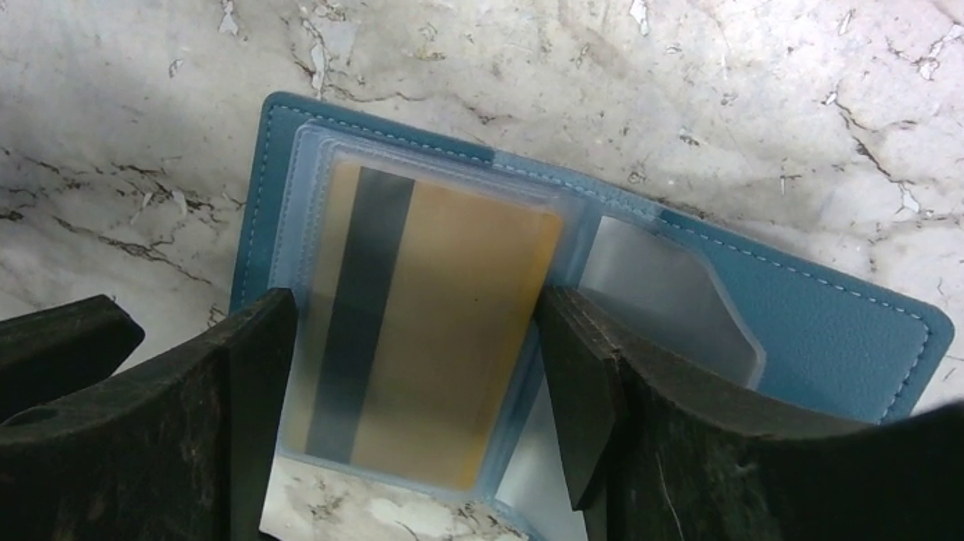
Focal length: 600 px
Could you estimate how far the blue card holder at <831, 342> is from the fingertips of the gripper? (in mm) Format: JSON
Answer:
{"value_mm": 103}
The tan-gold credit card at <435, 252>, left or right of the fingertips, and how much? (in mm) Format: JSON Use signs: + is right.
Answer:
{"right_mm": 4}
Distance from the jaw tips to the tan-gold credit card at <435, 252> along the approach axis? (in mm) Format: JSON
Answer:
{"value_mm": 8}
